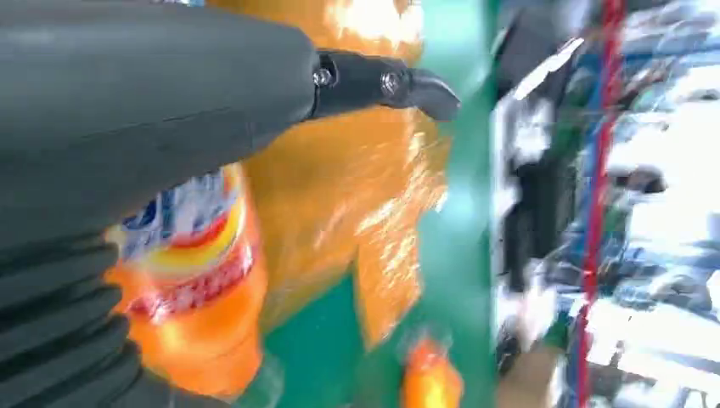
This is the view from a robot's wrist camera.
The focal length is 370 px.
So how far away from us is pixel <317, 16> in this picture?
About 27.6 centimeters
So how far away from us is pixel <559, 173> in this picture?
About 78.7 centimeters
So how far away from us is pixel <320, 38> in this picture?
About 28.1 centimeters
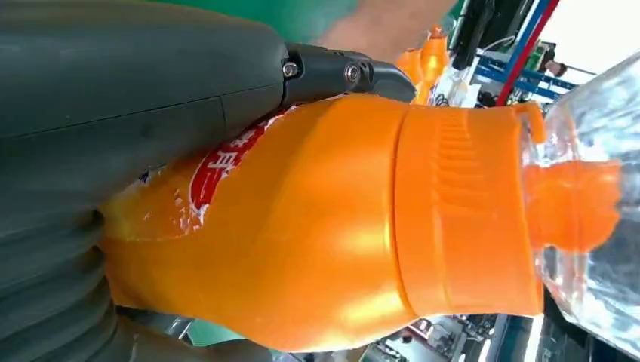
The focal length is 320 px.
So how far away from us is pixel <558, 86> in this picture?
About 235.0 centimeters
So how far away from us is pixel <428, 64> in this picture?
About 51.7 centimeters
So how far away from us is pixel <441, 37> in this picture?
About 51.6 centimeters
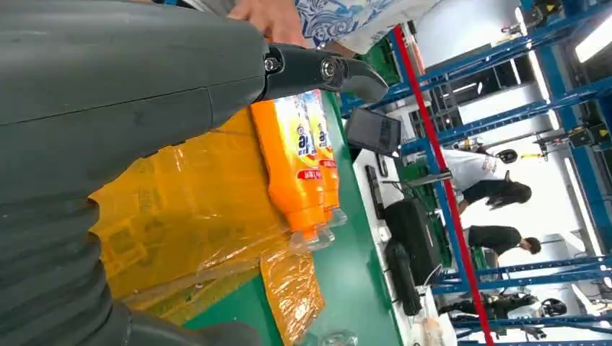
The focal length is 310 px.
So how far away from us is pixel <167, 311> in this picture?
About 25.0 centimeters
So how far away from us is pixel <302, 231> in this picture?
About 43.9 centimeters
